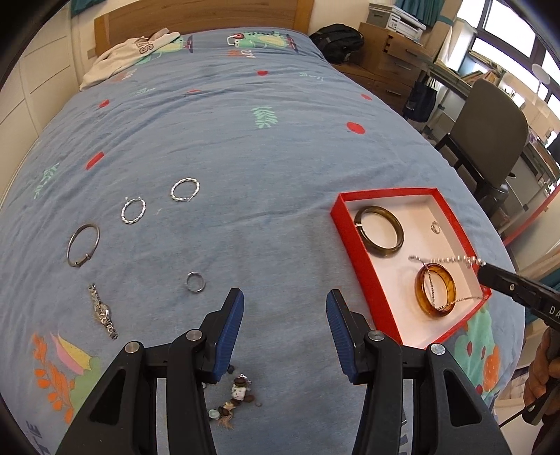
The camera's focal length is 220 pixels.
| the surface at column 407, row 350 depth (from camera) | 2.7 inches |
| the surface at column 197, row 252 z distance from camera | 8.7 inches |
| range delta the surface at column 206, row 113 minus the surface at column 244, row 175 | 3.3 inches |
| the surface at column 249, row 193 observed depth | 10.6 inches |
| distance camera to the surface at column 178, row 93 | 16.4 inches |
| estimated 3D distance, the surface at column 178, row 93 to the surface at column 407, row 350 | 25.0 inches |
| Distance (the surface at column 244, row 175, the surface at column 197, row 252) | 4.9 inches |
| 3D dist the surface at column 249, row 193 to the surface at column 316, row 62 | 38.4 inches |
